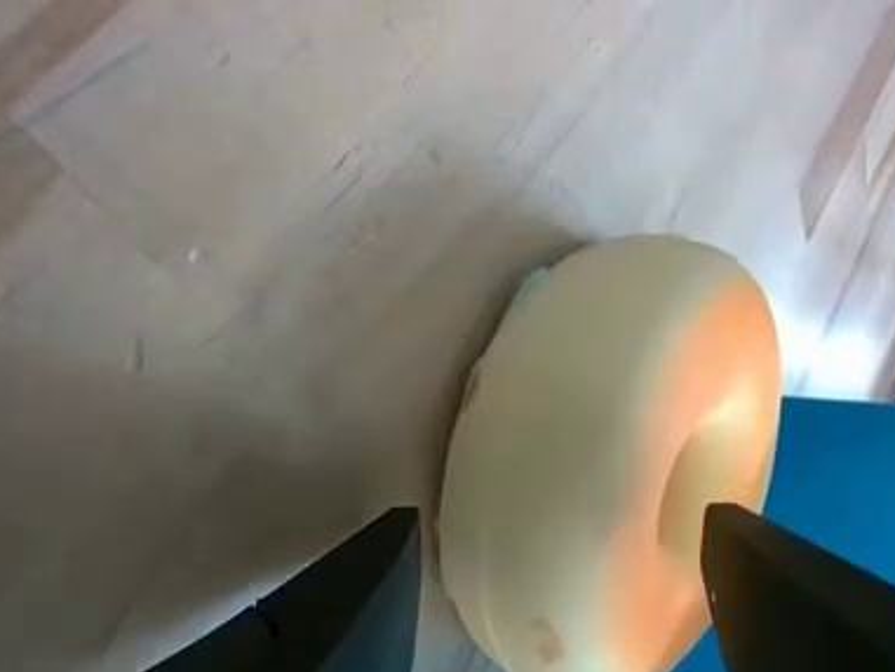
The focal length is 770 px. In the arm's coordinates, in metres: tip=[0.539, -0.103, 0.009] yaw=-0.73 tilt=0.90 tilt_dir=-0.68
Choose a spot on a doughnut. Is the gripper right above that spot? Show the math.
Doughnut: pixel (614, 435)
Where the gripper would land: (580, 551)
Gap right in the image ≈ 0.001 m
Gap up in the image ≈ 0.018 m
Image right, in the arm's axes = (cos(yaw), sin(yaw)) = (cos(-0.73), sin(-0.73)) = (0.745, -0.667)
Image up, in the arm's axes = (-sin(yaw), cos(yaw)) = (0.667, 0.745)
Move = gap right * image right + gap up * image up = 0.001 * (0.745, -0.667) + 0.018 * (0.667, 0.745) = (0.013, 0.013) m
New position = tip + move = (0.539, -0.103) + (0.013, 0.013) = (0.552, -0.090) m
Distance to move = sqrt(0.013^2 + 0.013^2) = 0.018 m
Lined up (within 0.02 m)? 0.018 < 0.02, so yes
